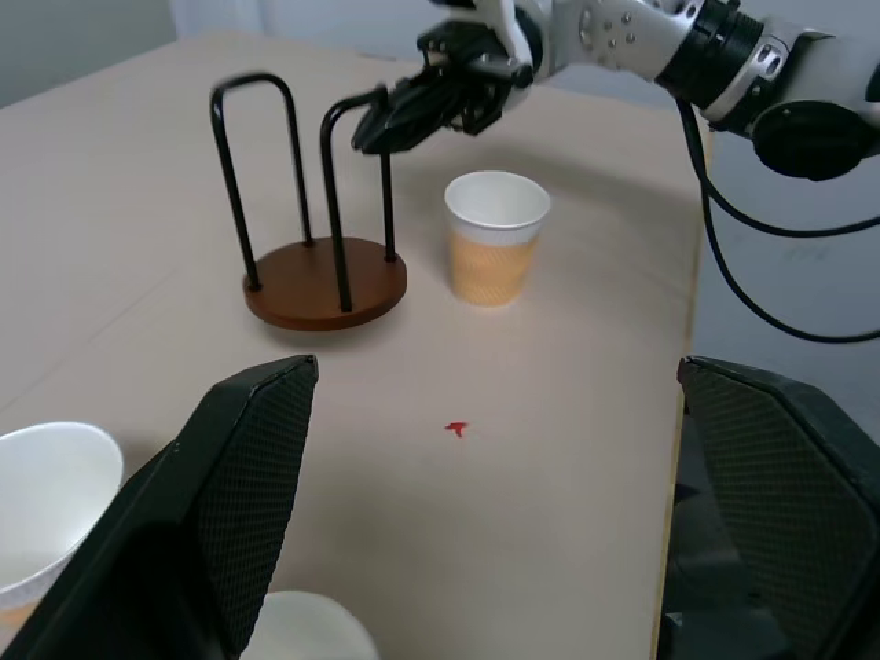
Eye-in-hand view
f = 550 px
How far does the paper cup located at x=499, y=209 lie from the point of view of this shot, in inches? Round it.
15 inches.
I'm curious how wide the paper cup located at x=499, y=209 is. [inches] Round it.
2 inches.
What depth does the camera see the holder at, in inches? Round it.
15 inches.
